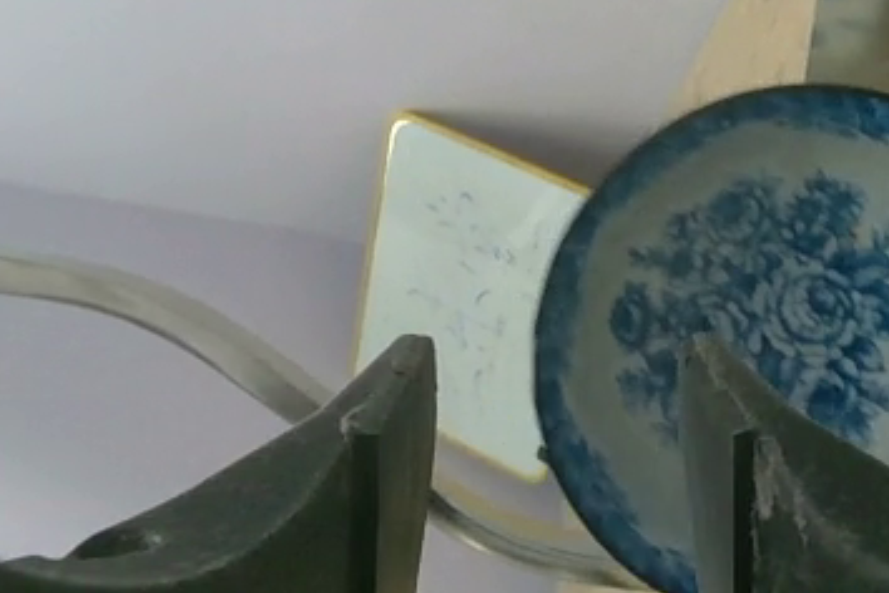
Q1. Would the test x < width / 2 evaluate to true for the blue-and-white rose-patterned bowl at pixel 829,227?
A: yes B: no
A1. B

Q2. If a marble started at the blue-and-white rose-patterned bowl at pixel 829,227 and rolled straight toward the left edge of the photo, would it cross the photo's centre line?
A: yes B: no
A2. A

